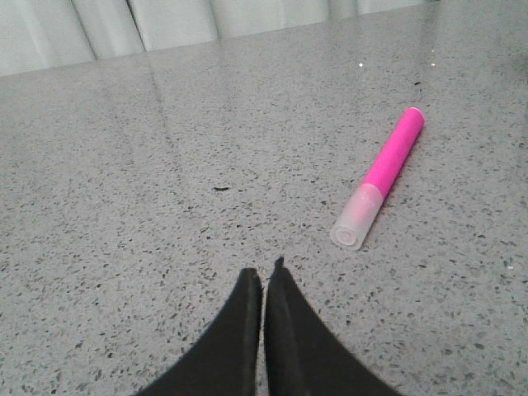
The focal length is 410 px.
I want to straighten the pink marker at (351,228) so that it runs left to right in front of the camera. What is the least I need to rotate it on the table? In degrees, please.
57 degrees

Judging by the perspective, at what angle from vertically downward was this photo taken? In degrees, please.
55 degrees

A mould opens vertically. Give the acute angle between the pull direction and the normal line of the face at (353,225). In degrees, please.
12 degrees

